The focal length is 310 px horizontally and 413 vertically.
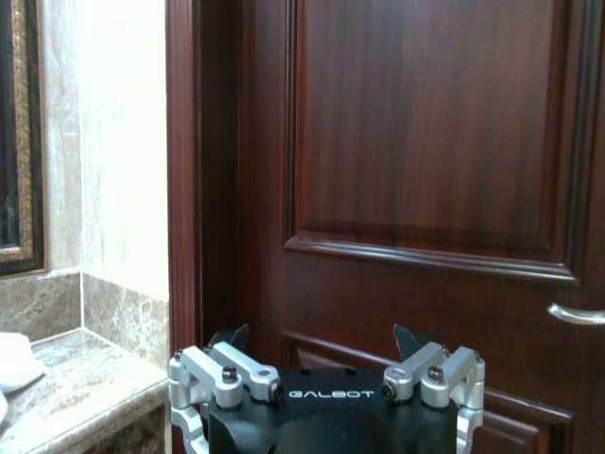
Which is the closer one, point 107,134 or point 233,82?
point 233,82

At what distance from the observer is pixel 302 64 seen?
55.1 centimetres

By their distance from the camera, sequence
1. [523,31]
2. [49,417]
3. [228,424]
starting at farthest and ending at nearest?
[49,417] > [523,31] > [228,424]

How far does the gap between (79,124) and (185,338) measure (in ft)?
1.761

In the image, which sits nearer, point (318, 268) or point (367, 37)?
point (367, 37)

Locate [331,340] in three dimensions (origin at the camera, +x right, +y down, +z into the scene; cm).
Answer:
(5.1, 14.5, 53.7)

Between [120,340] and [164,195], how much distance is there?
0.912 feet

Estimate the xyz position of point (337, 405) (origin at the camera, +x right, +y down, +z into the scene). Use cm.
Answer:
(1.3, 5.0, 11.5)

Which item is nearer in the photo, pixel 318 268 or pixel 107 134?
pixel 318 268

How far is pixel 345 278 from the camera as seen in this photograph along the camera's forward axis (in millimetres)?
520

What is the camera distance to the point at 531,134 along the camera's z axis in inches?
15.02

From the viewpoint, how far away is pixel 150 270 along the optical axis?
634 mm

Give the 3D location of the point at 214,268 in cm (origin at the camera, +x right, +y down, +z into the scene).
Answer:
(-16.9, 5.5, 58.9)

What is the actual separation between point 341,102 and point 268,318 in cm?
33.2

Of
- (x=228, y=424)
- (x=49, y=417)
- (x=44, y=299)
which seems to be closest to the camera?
(x=228, y=424)

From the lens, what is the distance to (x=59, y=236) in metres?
0.745

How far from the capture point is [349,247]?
515 millimetres

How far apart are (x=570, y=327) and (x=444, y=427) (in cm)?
37.8

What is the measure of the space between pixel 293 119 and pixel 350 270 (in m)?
0.229

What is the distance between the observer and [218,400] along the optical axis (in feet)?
0.377

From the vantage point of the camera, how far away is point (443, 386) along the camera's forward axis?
11.7cm

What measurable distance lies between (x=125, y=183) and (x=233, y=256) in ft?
0.947

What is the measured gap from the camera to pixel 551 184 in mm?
372
